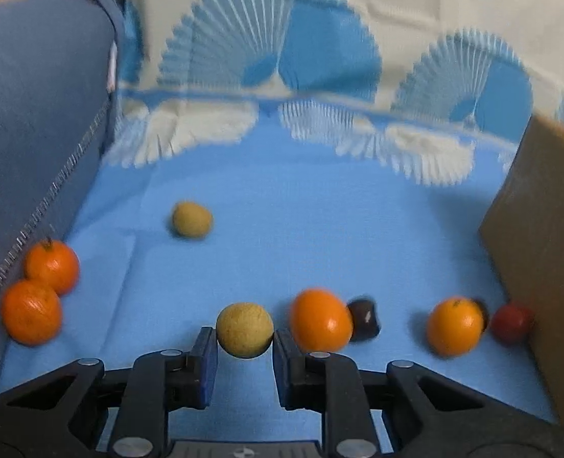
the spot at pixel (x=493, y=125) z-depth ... 0.523 metres
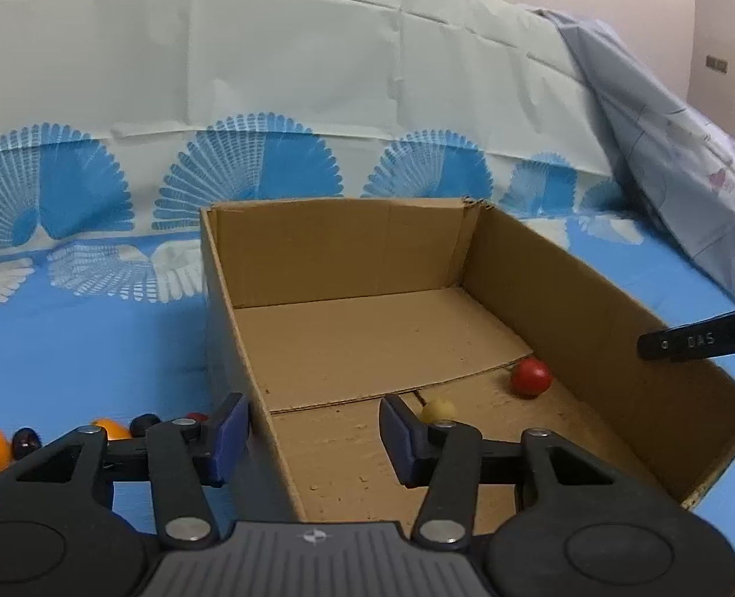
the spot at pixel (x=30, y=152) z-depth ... 0.395 metres
